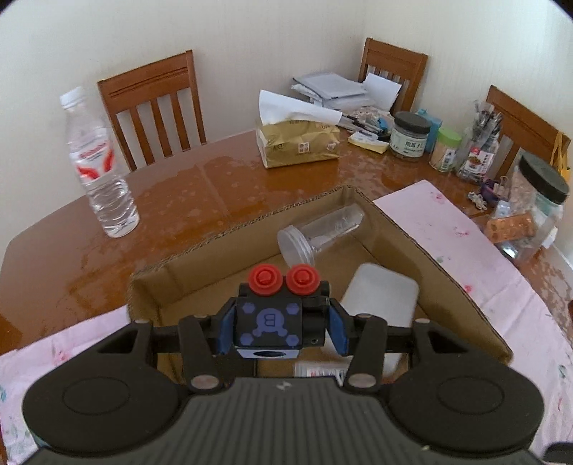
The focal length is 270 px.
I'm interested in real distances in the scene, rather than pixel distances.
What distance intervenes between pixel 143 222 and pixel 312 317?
1.074 feet

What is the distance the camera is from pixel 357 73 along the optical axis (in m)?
1.271

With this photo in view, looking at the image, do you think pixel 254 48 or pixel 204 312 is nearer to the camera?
pixel 204 312

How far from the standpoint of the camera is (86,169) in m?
0.251

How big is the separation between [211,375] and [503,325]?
0.341 metres

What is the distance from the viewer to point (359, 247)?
30.2cm

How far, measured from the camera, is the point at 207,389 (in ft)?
0.181

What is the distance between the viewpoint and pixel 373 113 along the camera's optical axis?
1.827 ft

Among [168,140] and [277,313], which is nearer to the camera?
[277,313]

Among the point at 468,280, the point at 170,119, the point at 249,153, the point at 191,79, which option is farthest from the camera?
the point at 170,119

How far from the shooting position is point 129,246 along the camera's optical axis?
0.330 metres

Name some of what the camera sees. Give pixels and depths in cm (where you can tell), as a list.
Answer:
- tissue pack (297, 143): 40.7 cm
- water bottle (100, 165)
- open cardboard box (420, 253): 22.0 cm

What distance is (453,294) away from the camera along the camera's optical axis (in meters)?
0.194

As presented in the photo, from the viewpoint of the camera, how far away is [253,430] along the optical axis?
0.142ft

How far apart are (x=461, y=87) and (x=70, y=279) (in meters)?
1.352

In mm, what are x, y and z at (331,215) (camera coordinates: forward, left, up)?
(269, -48, 25)

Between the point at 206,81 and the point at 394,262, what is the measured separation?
106.8cm

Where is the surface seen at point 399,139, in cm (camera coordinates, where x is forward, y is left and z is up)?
(43.3, -21.3, 18.6)
